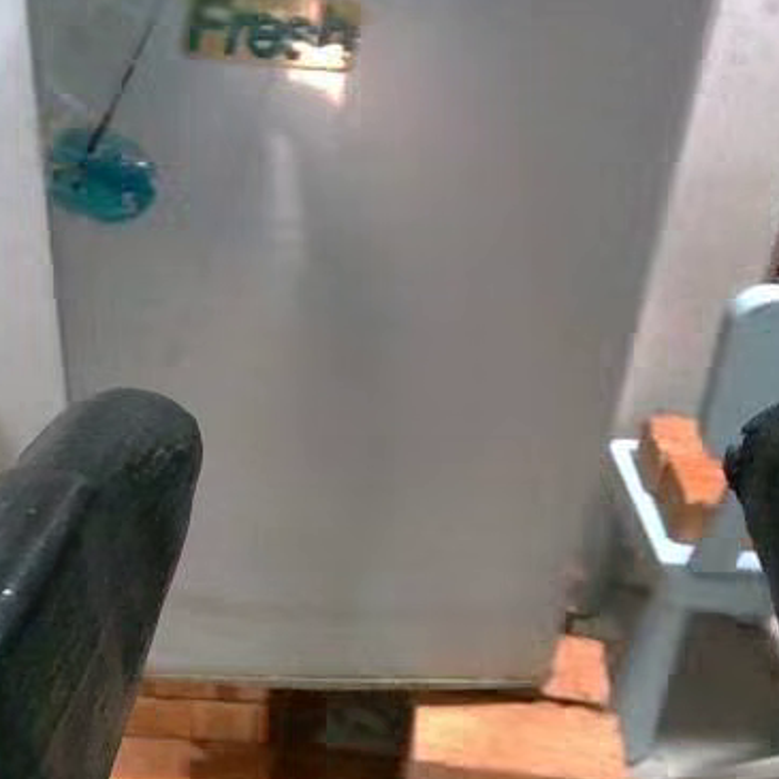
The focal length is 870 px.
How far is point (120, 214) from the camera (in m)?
0.614
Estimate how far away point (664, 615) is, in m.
0.952
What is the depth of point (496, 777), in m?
0.815
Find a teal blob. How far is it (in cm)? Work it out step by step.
Location: (103, 182)
Opposite edges: (48, 175), (154, 175)
Span in the image = 154 − 48 = 106 px
Real span ≈ 7.4 cm
Distance from the camera = focal length × real span / span in the image = 870 × 7.4 / 106 = 60.7 cm
